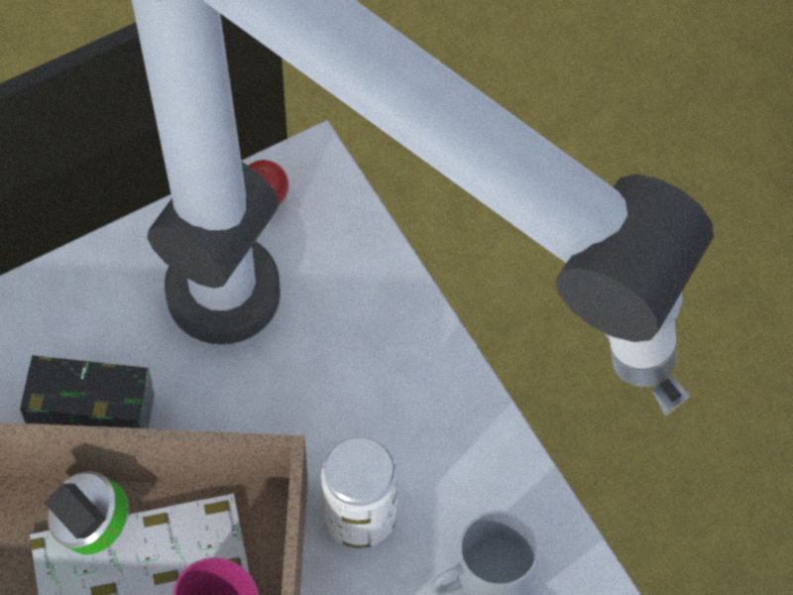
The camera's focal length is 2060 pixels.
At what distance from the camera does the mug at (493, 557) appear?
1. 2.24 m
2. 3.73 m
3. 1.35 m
1. 2.24 m
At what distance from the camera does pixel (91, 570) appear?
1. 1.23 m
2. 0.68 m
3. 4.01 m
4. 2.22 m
4. 2.22 m
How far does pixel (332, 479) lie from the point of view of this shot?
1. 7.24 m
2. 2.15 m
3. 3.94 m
2. 2.15 m
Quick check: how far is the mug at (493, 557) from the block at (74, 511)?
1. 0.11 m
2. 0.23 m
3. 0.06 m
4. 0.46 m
4. 0.46 m
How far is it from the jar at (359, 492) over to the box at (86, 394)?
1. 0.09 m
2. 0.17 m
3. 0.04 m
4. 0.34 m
4. 0.34 m
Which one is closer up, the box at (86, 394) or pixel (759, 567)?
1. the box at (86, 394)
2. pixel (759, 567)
1. the box at (86, 394)
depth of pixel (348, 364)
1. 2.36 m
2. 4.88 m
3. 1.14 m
1. 2.36 m
